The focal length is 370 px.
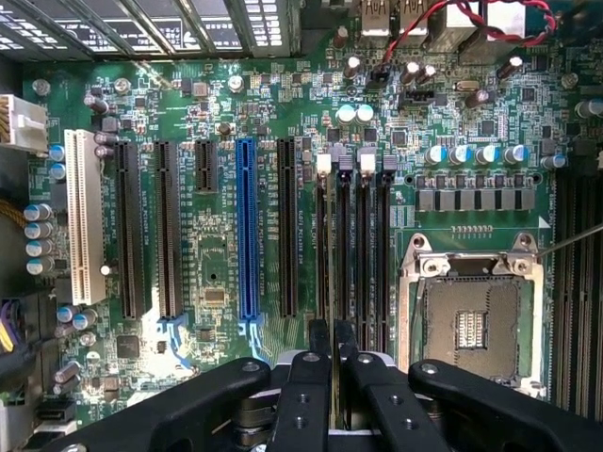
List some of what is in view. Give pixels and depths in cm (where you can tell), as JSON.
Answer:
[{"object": "empty CPU socket", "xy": [470, 325], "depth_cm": 19.6}, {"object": "ram", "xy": [332, 282]}]

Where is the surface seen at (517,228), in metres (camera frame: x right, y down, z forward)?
(0.114, -0.001, 0.194)

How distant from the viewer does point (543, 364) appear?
198 millimetres

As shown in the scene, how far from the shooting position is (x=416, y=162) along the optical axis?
0.19m

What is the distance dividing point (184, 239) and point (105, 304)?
56 mm

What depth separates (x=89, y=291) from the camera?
7.13 inches

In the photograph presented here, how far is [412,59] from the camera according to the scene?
7.43 inches

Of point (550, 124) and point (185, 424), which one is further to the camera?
point (550, 124)

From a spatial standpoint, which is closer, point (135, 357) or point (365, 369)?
point (365, 369)

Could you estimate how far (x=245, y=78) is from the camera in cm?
19.1

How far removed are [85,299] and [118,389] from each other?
56 millimetres

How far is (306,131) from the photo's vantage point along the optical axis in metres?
0.19

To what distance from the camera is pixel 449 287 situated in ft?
0.64

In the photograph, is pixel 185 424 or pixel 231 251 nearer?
pixel 185 424

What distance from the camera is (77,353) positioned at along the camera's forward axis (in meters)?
0.20

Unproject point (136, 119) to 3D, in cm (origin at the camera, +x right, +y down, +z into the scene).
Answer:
(-8.6, -5.8, 19.2)

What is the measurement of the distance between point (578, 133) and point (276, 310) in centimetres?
18.3

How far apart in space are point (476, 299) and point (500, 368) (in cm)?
4.0
